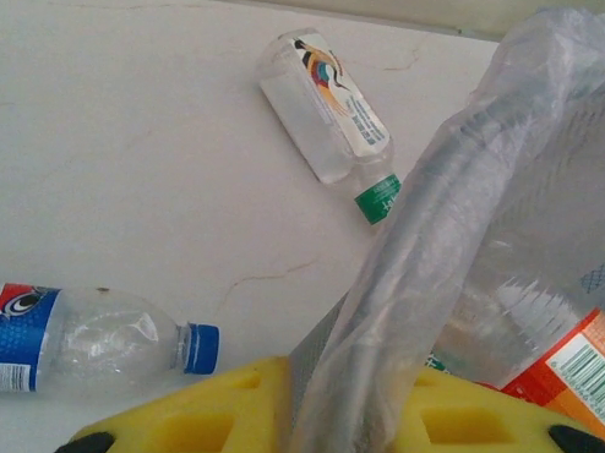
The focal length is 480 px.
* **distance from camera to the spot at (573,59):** 5 in.
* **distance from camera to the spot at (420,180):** 4 in.
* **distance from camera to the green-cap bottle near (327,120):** 15 in.
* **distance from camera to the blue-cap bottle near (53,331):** 10 in.
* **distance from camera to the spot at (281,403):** 3 in.
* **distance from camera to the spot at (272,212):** 16 in.
